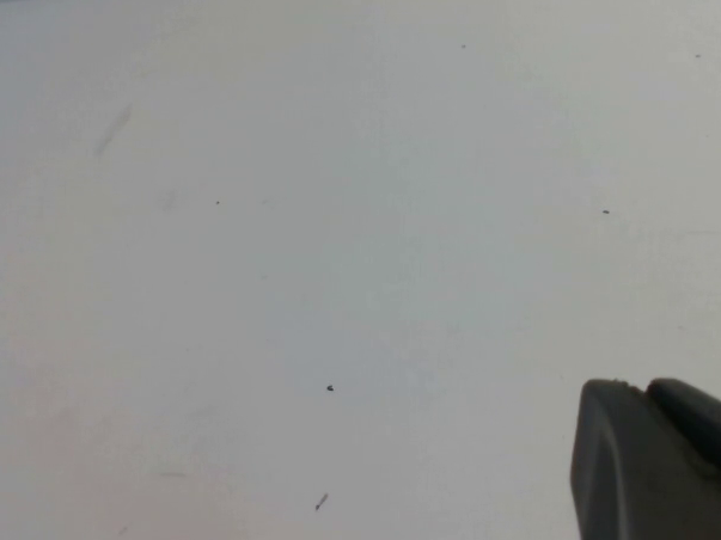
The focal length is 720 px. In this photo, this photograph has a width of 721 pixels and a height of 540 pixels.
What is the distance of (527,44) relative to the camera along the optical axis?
0.429 meters

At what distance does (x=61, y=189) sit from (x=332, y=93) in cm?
15.9

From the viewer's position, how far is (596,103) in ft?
1.254

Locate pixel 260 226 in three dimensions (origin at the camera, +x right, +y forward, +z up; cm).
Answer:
(-4.9, 34.8, 2.1)

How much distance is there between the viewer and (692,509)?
3.00 inches

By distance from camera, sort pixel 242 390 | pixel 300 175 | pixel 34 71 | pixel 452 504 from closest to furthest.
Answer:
pixel 452 504 < pixel 242 390 < pixel 300 175 < pixel 34 71

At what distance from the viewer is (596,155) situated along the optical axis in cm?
35.1

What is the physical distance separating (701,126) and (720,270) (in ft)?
0.332

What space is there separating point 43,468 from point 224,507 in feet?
0.243

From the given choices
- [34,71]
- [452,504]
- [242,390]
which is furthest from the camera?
[34,71]

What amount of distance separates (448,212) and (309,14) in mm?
213

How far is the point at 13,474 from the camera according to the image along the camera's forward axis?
26.8 centimetres

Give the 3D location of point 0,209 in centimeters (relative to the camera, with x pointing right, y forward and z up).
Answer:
(-19.1, 38.6, 3.2)

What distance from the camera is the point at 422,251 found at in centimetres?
32.1

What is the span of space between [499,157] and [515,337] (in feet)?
0.382

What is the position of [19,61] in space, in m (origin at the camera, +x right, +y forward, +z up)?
(-0.228, 0.489, 0.140)

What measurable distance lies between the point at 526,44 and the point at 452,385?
247mm

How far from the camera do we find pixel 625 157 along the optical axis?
34.7 centimetres

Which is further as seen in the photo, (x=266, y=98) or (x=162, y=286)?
(x=266, y=98)

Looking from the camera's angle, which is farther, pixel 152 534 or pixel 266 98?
pixel 266 98

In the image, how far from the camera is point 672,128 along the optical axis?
359mm

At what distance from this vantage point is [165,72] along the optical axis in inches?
17.97
